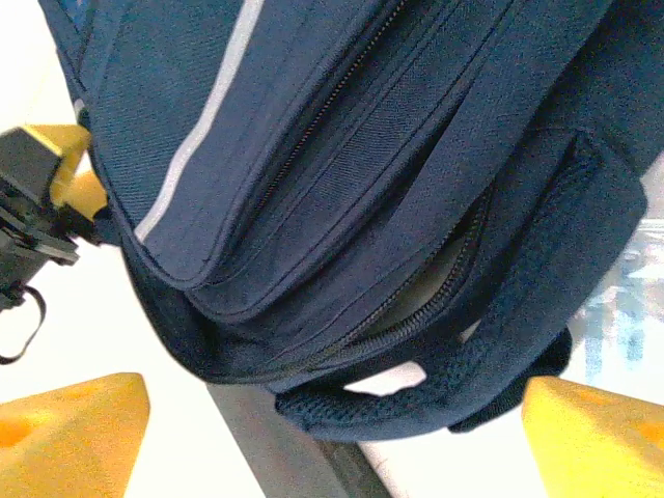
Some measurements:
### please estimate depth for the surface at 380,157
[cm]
About 13.5cm

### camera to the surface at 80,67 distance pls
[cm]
About 28.7cm

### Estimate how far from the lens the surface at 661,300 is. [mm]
About 138mm

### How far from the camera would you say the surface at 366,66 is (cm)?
About 13.4cm

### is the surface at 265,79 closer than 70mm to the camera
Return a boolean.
False

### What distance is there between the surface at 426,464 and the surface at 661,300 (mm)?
About 127mm

